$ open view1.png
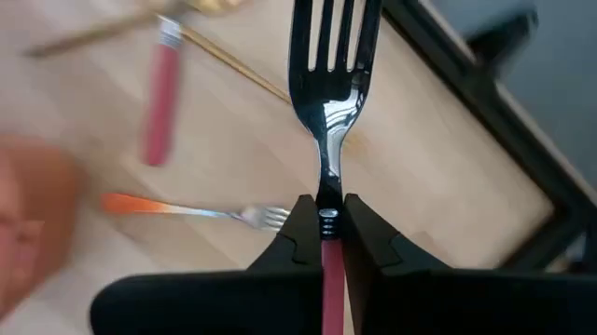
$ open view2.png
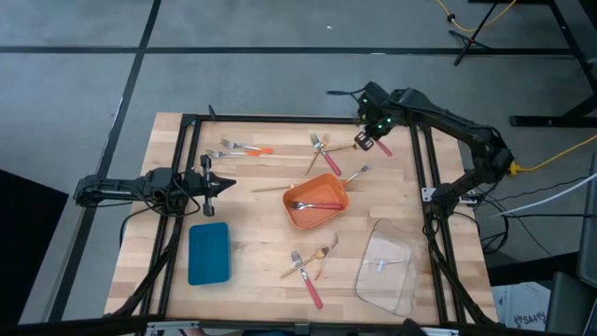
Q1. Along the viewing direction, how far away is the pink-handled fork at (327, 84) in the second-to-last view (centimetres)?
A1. 10.0 cm.

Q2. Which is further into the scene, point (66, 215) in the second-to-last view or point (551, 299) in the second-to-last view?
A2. Point (66, 215) in the second-to-last view.

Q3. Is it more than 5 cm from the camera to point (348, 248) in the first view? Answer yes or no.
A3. Yes.

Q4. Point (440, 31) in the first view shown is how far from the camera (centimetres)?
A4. 24.7 cm.

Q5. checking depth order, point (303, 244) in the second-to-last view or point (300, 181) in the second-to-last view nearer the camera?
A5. Point (303, 244) in the second-to-last view.

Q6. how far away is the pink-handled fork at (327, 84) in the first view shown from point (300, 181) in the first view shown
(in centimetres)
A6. 16.9 cm.

